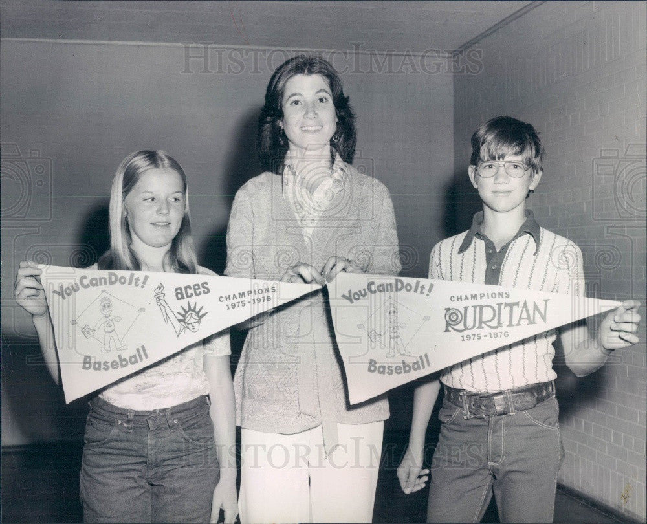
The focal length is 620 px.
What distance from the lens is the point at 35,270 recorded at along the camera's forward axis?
5.88 feet

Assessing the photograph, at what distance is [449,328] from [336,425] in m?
0.45

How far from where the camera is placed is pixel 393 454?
12.7ft

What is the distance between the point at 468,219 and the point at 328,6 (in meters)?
1.55

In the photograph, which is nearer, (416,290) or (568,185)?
(416,290)

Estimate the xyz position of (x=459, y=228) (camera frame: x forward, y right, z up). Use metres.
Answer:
(4.04, 0.88, 0.22)

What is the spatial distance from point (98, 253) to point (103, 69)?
123 cm

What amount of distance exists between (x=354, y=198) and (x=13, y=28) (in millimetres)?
2896

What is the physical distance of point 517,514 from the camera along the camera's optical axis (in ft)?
5.40

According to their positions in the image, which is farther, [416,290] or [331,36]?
[331,36]

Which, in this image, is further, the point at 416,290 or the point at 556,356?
the point at 556,356

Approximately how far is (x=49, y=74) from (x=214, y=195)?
131 cm

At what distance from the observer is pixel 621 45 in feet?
9.20

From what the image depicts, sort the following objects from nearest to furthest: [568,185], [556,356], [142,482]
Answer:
[142,482] → [556,356] → [568,185]

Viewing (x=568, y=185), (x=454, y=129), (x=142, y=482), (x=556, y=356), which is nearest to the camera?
(x=142, y=482)

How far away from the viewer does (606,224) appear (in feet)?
9.73

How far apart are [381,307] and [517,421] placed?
0.51 m

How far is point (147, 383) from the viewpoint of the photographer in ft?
5.78

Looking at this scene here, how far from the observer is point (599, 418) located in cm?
309

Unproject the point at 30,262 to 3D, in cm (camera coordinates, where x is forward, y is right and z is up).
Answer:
(181, -85, 0)

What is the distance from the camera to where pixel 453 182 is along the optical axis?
4.17 meters

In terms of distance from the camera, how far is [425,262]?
4.30 m

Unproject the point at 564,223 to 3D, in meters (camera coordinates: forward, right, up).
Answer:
(3.29, 1.28, 0.20)
